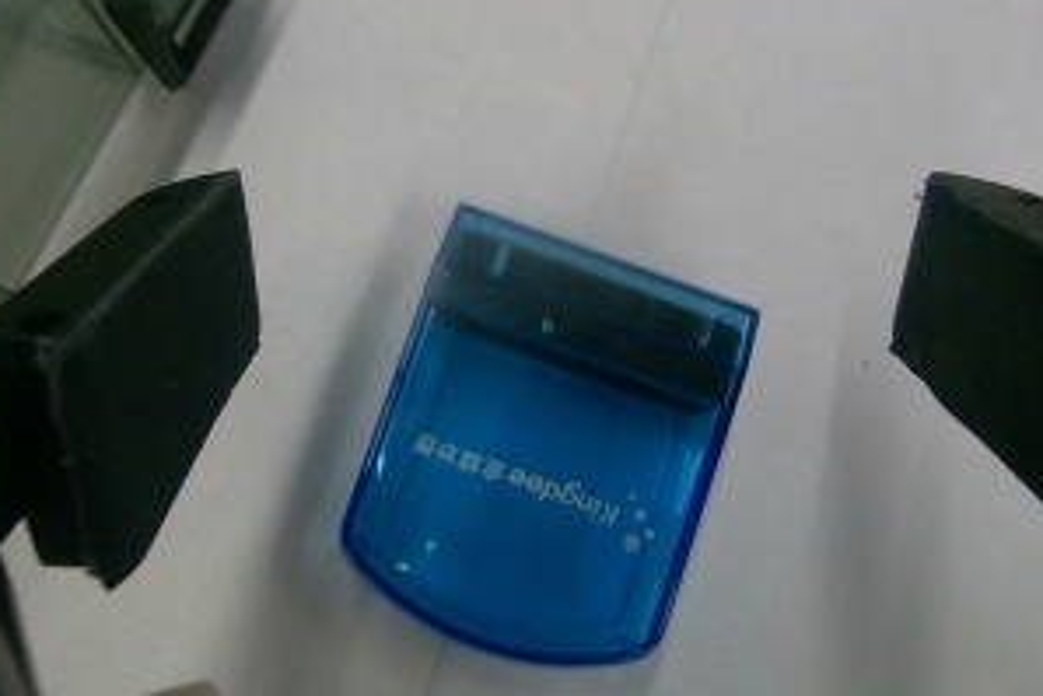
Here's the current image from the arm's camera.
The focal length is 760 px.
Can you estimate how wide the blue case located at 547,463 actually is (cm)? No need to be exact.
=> about 5 centimetres
